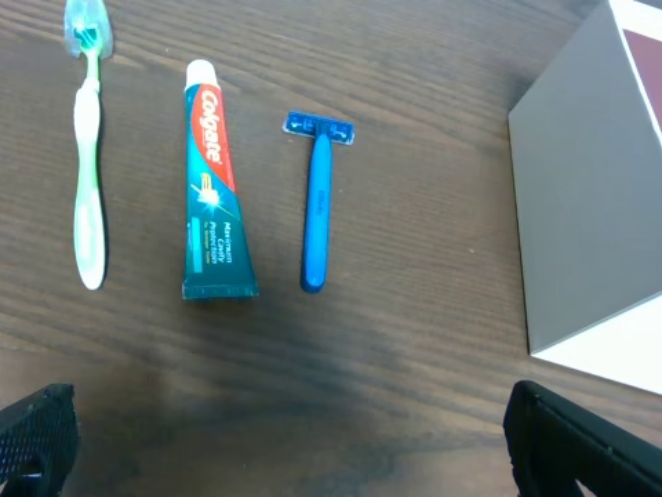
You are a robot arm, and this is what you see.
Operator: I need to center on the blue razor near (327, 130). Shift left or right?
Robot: That's right.
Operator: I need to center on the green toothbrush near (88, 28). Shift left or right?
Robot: That's left.
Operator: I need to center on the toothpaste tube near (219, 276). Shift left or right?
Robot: That's left.
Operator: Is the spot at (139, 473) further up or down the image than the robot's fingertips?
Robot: The spot at (139, 473) is further down in the image.
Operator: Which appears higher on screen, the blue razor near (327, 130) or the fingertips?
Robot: The blue razor near (327, 130) is higher in the image.
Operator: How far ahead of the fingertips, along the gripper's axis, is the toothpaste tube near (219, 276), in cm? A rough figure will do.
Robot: I'd say 11 cm.
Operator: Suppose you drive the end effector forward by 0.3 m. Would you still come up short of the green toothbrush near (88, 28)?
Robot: No
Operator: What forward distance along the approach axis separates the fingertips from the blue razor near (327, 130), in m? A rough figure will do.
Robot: 0.20 m more.
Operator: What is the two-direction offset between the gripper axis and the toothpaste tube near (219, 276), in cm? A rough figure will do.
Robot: You'd move 3 cm left and 3 cm down.
